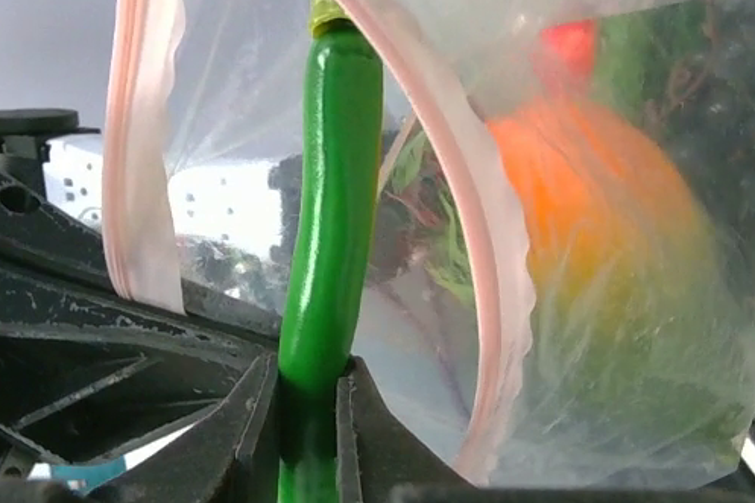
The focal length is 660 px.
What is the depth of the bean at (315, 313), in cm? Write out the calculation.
Physical size ≈ 1.4 cm
Edge pixels: (285, 311), (358, 316)
Size in the image = √((358 − 285)² + (316 − 311)²) = 73 px
Distance from the camera = focal length × physical size ÷ size in the image = 660 × 1.4 ÷ 73 = 12.7 cm
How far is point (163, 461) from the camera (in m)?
0.08
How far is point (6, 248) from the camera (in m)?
0.15
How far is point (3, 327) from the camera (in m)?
0.14
